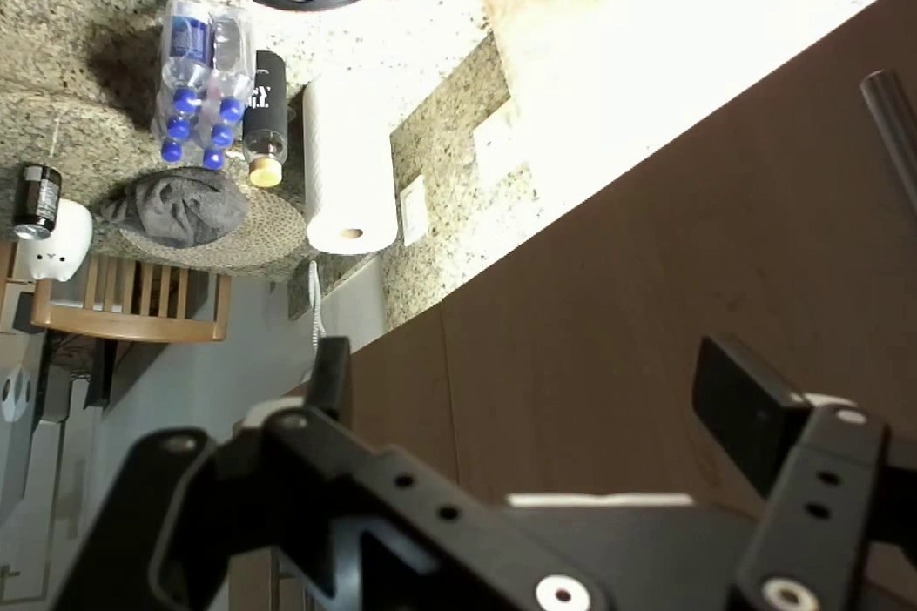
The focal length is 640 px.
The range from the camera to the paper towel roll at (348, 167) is 107.7 cm.
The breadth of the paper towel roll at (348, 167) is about 15.5 cm.
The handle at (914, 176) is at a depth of 28.2 cm.
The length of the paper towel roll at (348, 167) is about 32.2 cm.
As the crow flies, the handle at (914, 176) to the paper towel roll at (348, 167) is 87.5 cm.
